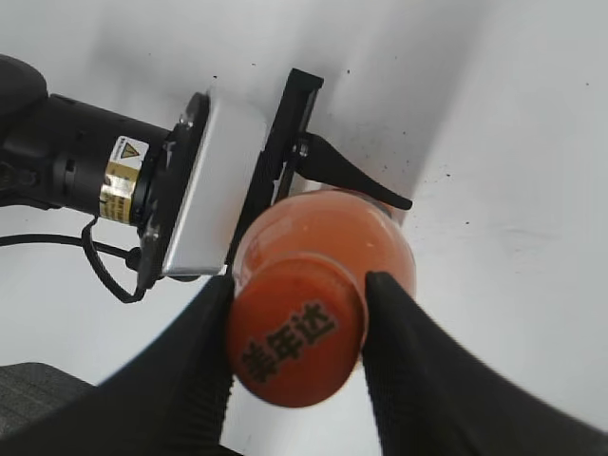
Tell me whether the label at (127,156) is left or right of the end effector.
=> left
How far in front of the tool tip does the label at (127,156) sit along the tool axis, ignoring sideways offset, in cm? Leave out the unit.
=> 11.9
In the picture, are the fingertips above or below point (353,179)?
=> Below.
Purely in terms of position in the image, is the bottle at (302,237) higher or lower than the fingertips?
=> Higher.
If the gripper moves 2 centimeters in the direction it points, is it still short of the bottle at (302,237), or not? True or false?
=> False.
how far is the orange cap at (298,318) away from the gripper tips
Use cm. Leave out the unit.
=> 3.0
